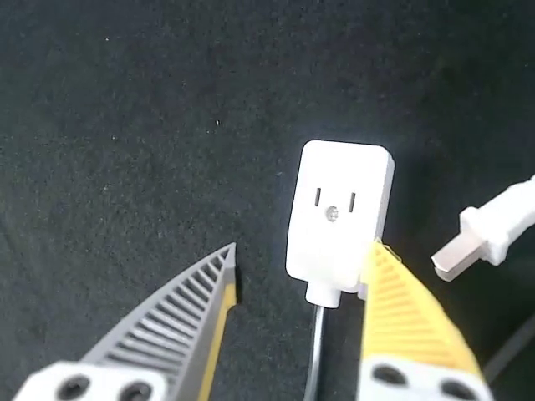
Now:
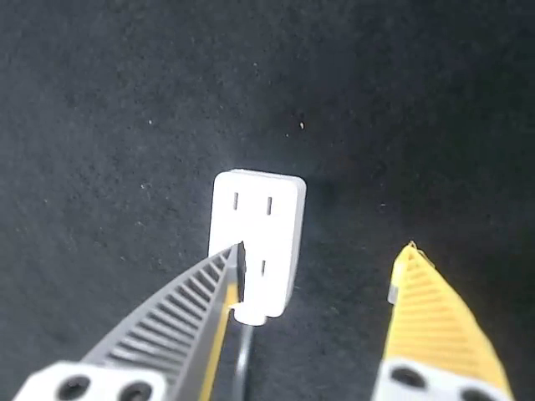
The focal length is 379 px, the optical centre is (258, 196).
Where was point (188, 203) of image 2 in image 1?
[138, 199]
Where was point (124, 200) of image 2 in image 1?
[94, 203]
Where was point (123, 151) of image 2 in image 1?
[95, 165]
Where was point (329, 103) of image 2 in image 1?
[237, 104]
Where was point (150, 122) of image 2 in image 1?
[115, 140]
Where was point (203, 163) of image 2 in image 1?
[150, 165]
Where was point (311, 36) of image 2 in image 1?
[222, 60]
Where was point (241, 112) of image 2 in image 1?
[176, 122]
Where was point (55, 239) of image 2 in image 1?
[44, 243]
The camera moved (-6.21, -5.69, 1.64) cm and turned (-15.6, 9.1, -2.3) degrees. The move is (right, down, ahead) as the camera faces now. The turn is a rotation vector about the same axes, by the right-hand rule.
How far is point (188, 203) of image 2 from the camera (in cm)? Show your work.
Same point in image 1: (138, 199)
Lens distortion: small
Corrected for the turn = (138, 199) rotated by (15.6, -9.1, 2.3) degrees = (63, 83)
Parallax in x = 63 - 188 = -125 px
Pixels from centre = 63 - 258 = -195 px
Depth = (focal length · move right - pixels from centre · move ahead) / parallax = (379 · (-6.21) - (-195) · 1.64) / (-125) = (-2353.59 - (-319.8)) / (-125) = -2033.79 / (-125) = 16.3 cm
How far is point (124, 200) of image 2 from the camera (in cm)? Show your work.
Same point in image 1: (94, 203)
Lens distortion: small
Corrected for the turn = (94, 203) rotated by (15.6, -9.1, 2.3) degrees = (10, 84)
Parallax in y = 84 - 200 = -116 px
Pixels from centre = 84 - 196 = -112 px
Depth = (focal length · move down - pixels from centre · move ahead) / parallax = (379 · (-5.69) - (-112) · 1.64) / (-116) = (-2156.51 - (-183.68)) / (-116) = -1972.83 / (-116) = 17.0 cm
